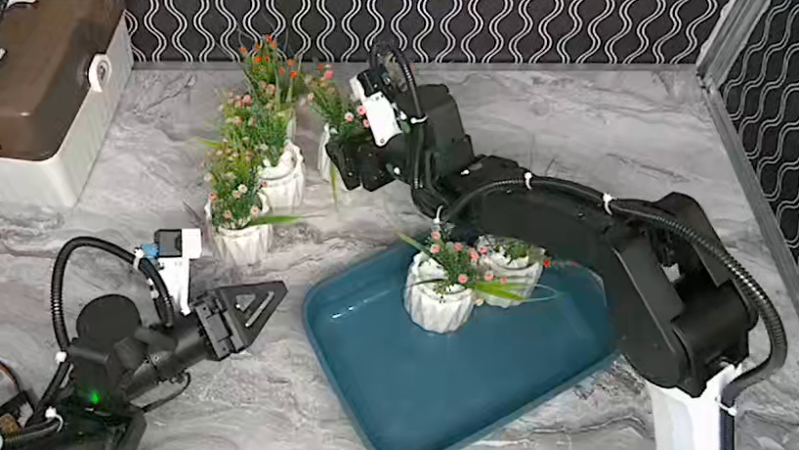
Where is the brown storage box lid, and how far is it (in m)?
(68, 8), 1.011 m
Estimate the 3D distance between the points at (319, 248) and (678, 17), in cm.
70.7
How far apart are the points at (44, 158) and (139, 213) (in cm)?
16.5
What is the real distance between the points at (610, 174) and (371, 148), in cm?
42.6
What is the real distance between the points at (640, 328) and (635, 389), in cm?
40.0
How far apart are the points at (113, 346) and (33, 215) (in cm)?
45.9
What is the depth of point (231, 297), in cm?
74.2
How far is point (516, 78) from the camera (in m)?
1.216
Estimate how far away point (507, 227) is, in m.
0.691
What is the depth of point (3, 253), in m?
1.004
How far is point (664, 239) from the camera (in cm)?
60.1
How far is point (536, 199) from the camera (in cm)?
68.3
